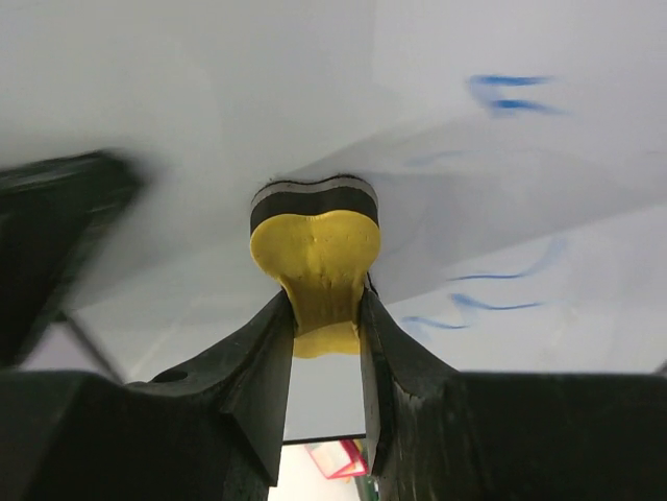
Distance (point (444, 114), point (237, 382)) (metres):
0.094
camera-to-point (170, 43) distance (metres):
0.101
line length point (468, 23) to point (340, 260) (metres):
0.071
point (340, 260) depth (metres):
0.116
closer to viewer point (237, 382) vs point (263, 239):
point (237, 382)
